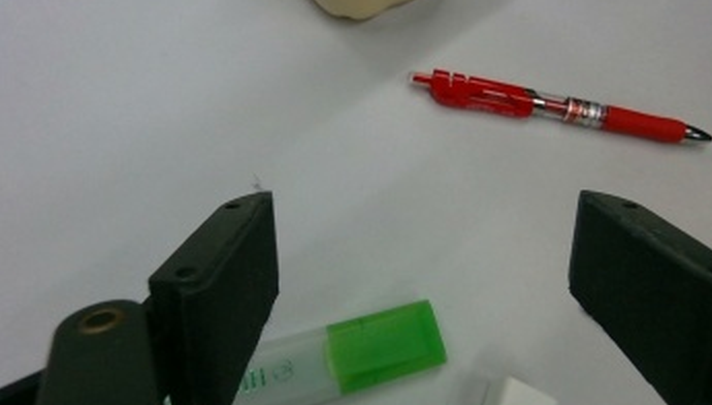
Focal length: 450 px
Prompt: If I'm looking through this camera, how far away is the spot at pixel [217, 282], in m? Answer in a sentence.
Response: The z-distance from the camera to the spot at pixel [217, 282] is 0.071m.

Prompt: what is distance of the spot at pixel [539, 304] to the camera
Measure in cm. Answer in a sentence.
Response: Along the camera's viewing axis, the spot at pixel [539, 304] is 17.9cm out.

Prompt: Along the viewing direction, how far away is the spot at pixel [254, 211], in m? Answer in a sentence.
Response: Seen from the camera, the spot at pixel [254, 211] lies at a depth of 0.092m.

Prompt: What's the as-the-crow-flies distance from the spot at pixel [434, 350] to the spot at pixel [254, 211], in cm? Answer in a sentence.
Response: The straight-line distance between the spot at pixel [434, 350] and the spot at pixel [254, 211] is 9.8cm.

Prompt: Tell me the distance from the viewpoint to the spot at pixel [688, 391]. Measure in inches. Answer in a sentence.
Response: Along the camera's viewing axis, the spot at pixel [688, 391] is 2.7in out.

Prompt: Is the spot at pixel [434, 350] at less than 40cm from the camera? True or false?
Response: True.

